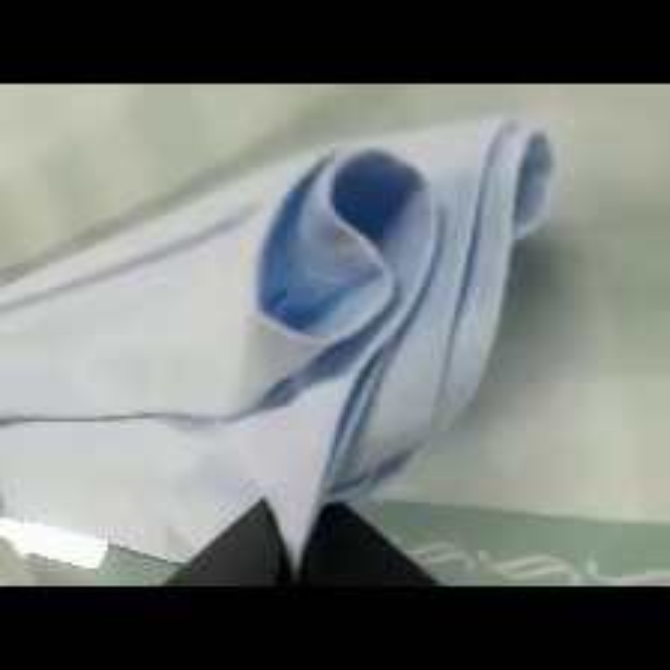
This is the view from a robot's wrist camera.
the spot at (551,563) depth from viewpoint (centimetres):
20.8
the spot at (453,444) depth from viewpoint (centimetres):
21.7
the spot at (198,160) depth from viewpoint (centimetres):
24.4
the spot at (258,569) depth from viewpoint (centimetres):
13.9
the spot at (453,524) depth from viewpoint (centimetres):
22.8
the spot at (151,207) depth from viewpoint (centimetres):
27.1
